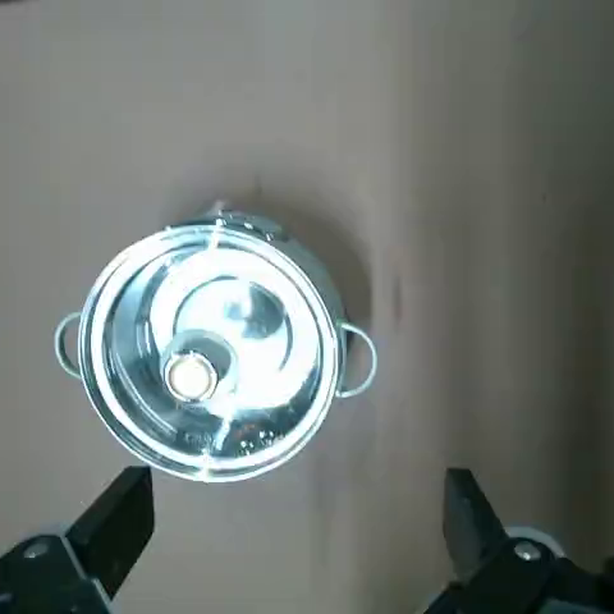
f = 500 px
Still short of the steel pot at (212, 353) after the jaws advance 10 centimeters straight ahead? -> yes
What side-to-side motion aligns the claw with the steel pot? (in centimetres) A rough figure will do. -> 10 centimeters to the left
